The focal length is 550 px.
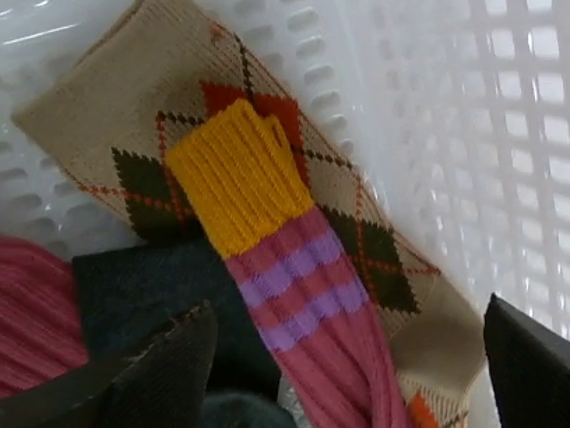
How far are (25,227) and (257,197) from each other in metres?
0.081

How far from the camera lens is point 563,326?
0.148 metres

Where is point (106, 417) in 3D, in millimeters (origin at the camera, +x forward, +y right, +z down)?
(86, -27, 31)

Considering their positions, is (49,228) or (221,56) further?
(49,228)

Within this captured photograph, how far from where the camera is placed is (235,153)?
0.574 feet

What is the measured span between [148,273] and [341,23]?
0.106 m

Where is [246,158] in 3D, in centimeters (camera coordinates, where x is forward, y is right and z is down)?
(17.5, -1.2, -1.7)

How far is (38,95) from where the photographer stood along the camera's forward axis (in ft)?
0.600

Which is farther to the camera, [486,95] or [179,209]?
[179,209]

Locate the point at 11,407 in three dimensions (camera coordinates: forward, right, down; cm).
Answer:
(8.2, -3.9, 2.8)

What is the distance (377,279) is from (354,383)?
0.137ft

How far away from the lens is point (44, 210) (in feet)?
0.647

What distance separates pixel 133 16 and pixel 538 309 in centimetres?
14.9

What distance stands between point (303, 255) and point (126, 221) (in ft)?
0.209

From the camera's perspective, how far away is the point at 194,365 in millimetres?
131

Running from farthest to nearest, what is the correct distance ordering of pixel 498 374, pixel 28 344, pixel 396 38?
pixel 28 344 > pixel 396 38 > pixel 498 374

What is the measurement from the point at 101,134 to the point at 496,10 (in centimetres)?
12.7

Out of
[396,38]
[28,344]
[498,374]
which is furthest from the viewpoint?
[28,344]

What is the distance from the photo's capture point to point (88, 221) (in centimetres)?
20.0

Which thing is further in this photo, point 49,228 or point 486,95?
point 49,228

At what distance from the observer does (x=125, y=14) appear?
0.559ft

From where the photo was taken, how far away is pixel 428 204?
18.9 centimetres

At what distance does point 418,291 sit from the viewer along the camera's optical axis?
0.208 m
